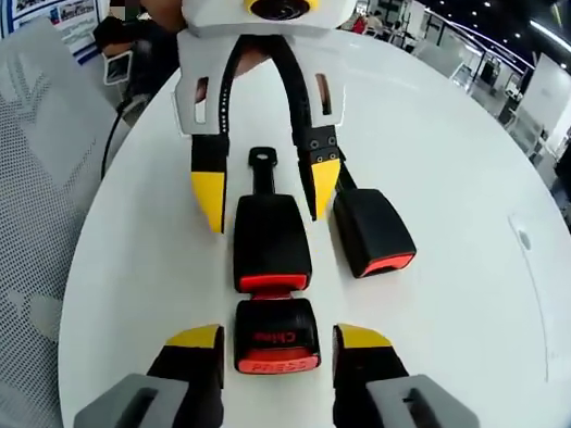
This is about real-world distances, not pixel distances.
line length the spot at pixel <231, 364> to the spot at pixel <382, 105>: 18 inches.
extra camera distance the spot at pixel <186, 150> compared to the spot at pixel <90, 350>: 6 inches.
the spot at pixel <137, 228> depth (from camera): 7 inches.
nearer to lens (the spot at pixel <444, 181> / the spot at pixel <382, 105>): The spot at pixel <444, 181>.
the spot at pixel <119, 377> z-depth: 4 inches.
